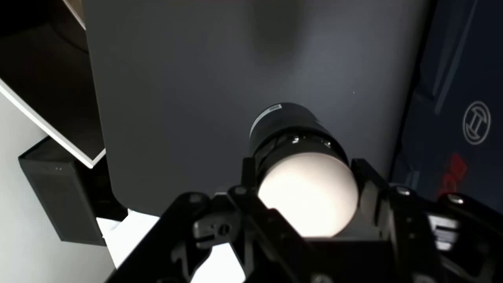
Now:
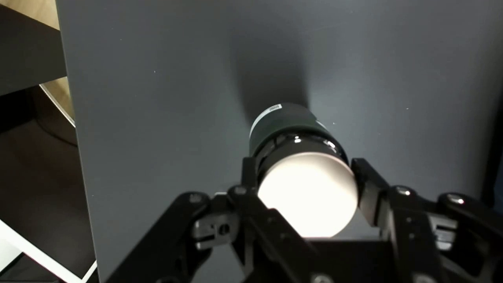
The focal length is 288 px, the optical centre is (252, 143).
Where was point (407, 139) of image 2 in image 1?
[355, 13]
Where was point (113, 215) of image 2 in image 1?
[111, 70]
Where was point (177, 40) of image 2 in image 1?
out of view
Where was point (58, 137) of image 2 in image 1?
[69, 38]
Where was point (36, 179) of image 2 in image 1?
[50, 71]
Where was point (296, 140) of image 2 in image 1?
moved
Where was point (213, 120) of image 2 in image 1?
out of view
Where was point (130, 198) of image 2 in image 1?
[124, 56]
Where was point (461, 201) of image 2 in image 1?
on the gripper
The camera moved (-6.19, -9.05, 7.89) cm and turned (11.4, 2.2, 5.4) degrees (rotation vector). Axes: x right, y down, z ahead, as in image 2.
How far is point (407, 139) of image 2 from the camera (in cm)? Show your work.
Same point in image 1: (355, 13)
Lens distortion: small
With the camera's turn undone = (355, 13) rotated by (-11.4, -2.2, -5.4) degrees = (327, 70)
Parallax in x = 327 − 407 = -80 px
Pixels from centre = 327 − 252 = 75 px
Depth = (focal length × move right − pixels from centre × move ahead) / parallax = (288 × (-6.19) − 75 × 7.89) / (-80) = (-1782.72 − 591.75) / (-80) = -2374.47 / (-80) = 29.7 cm
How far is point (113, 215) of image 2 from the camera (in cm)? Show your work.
Same point in image 1: (111, 70)
Lens distortion: small
With the camera's turn undone = (111, 70) rotated by (-11.4, -2.2, -5.4) degrees = (97, 142)
Parallax in y = 142 − 215 = -73 px
Pixels from centre = 142 − 143 = -1 px
Depth = (focal length × move down − pixels from centre × move ahead) / parallax = (288 × (-9.05) − (-1) × 7.89) / (-73) = (-2606.4 − (-7.89)) / (-73) = -2598.51 / (-73) = 35.6 cm
